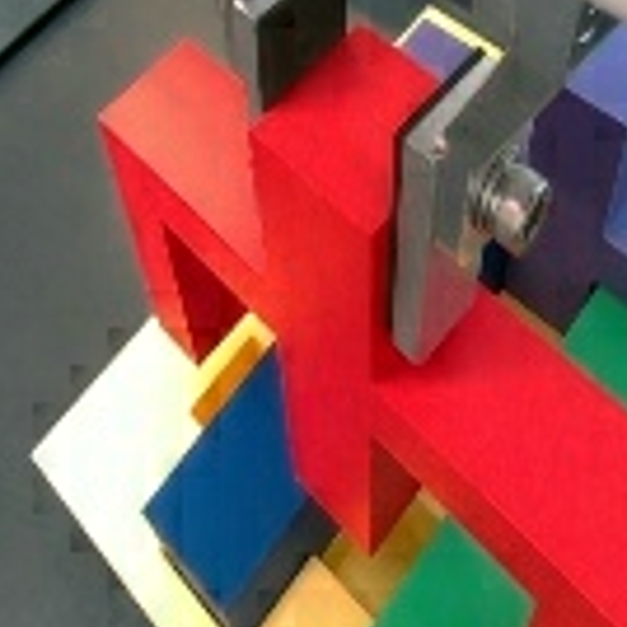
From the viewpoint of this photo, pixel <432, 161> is 11.4 cm away.
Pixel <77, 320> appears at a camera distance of 35.5 cm.
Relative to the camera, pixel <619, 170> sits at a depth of 20.6 cm.
